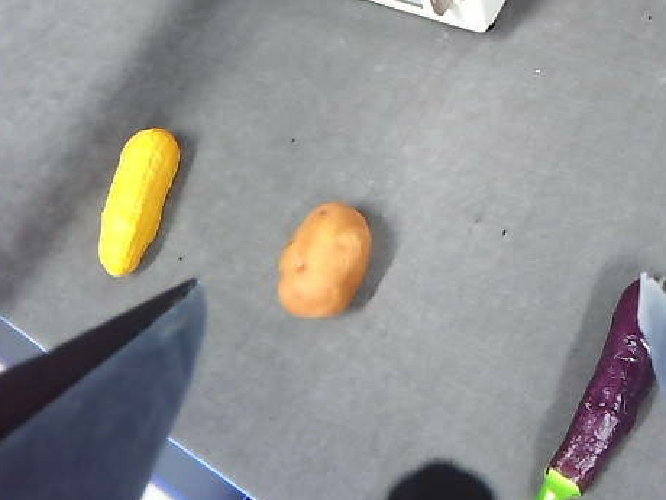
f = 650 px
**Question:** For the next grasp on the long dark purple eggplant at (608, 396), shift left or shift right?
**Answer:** right

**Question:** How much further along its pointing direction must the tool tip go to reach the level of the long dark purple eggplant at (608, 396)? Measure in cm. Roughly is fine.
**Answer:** 22 cm

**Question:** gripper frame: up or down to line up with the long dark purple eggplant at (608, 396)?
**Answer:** down

